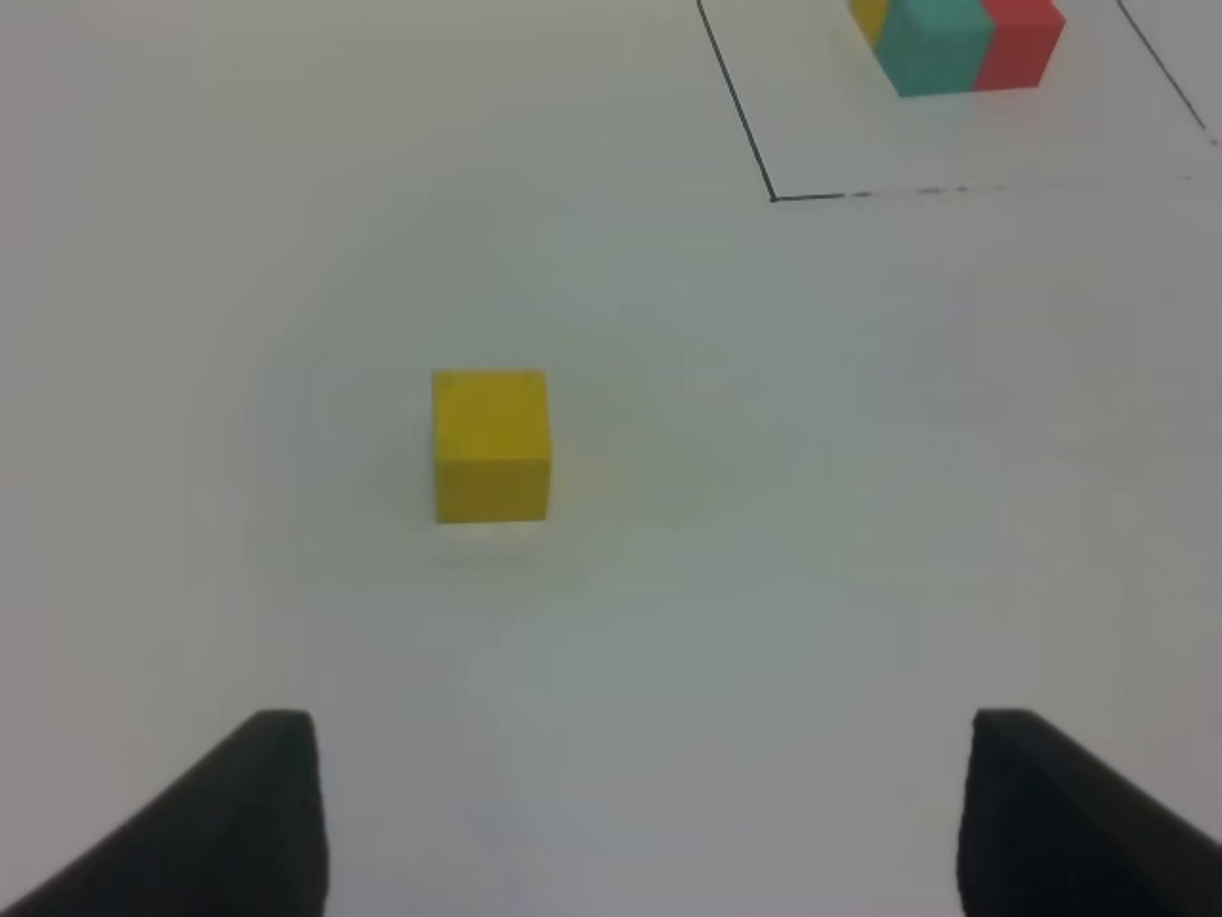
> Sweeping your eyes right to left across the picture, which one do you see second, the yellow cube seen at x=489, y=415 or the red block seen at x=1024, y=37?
The yellow cube
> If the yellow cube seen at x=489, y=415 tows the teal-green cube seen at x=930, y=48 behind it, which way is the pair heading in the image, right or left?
Left
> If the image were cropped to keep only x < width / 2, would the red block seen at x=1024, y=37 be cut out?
Yes
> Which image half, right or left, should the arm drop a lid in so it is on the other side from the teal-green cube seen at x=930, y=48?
Left
